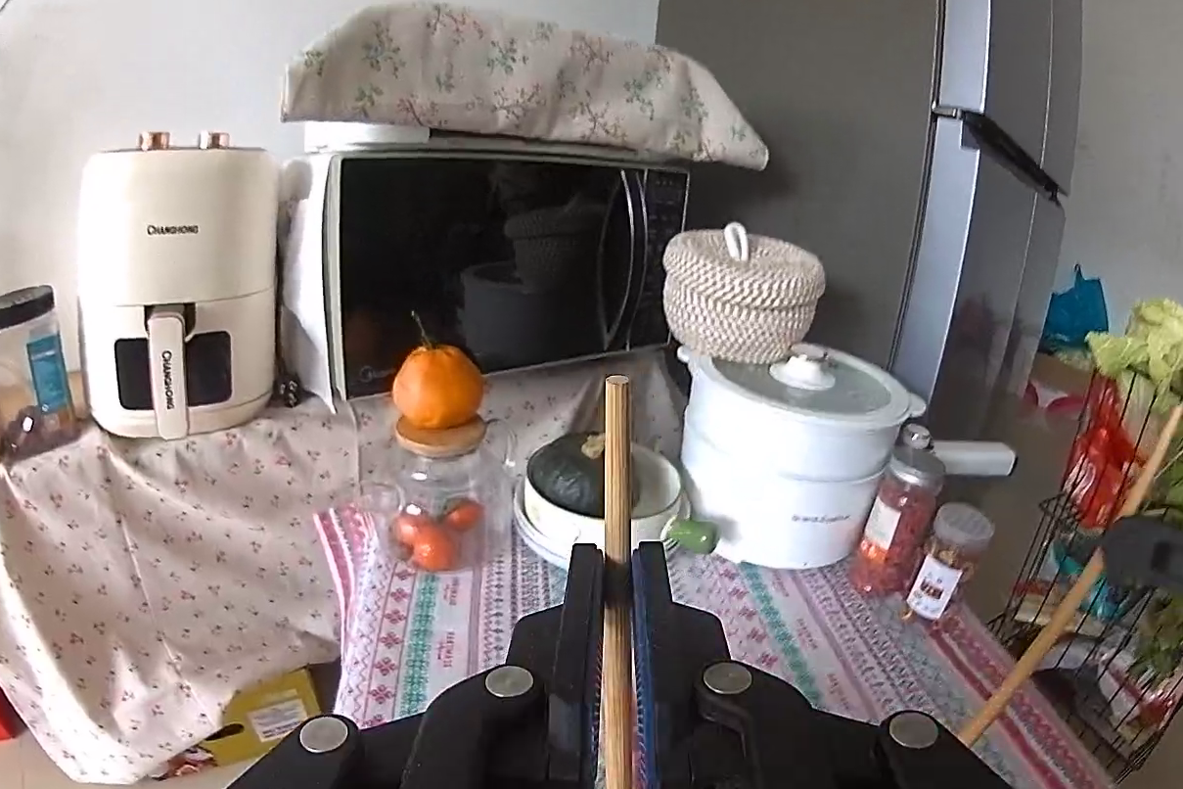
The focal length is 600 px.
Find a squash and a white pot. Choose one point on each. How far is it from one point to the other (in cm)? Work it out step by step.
Squash: at (564, 470), depth ~ 54.9 cm
White pot: at (786, 447), depth ~ 52.7 cm
Difference in the image plane ~ 20.2 cm
Depth difference = 54.9 - 52.7 = 2.2 cm
Straight-line distance = sqrt(difference in the image plane**2 + depth difference**2) = sqrt(20.2**2 + 2.2**2) = 20.3 cm
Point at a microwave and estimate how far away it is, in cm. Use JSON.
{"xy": [520, 253], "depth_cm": 64.9}
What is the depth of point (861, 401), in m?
0.562
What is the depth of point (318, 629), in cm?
65.3
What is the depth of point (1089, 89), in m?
2.070
